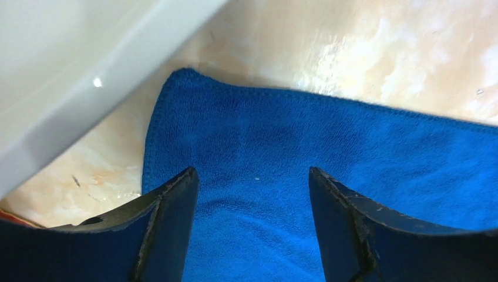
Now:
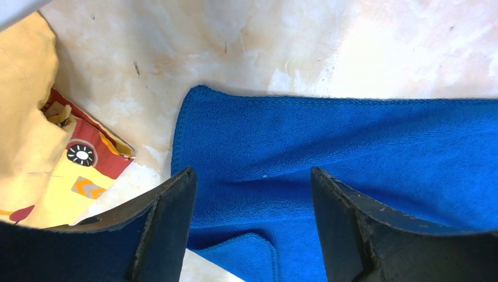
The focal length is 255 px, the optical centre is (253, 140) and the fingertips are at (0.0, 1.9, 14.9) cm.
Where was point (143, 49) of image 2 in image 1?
[80, 165]
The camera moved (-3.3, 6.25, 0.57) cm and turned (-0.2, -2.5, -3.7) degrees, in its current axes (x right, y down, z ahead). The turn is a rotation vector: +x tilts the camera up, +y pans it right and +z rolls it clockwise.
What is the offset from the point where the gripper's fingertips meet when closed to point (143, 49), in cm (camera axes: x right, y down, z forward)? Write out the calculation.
Match in image 1: (80, 165)
Lens distortion: small
With the camera's turn undone = (80, 165) rotated by (0.2, 2.5, 3.7) degrees = (95, 153)
Shift in y = 153 - 49 = 104 px
Pixels from centre = 153 - 140 = 13 px
Depth = (focal length * move down - pixels from centre * move ahead) / shift = (255 * 6.25 - 13 * 0.57) / 104 = (1593.75 - 7.41) / 104 = 1586.34 / 104 = 15.3 cm
Right of the camera = (x - centre x) * depth / focal length = (143 - 253) * 15.3 / 255 = -6.6 cm
Down from the camera = (y - centre y) * depth / focal length = (49 - 140) * 15.3 / 255 = -5.5 cm
From the fingertips = (right, down, depth) - fingertips = (-6.6, -5.5, 15.3) - (0.0, 1.9, 14.9) = (-6.6, -7.4, 0.4) cm
If I closed now, would that point be between the fingertips? no
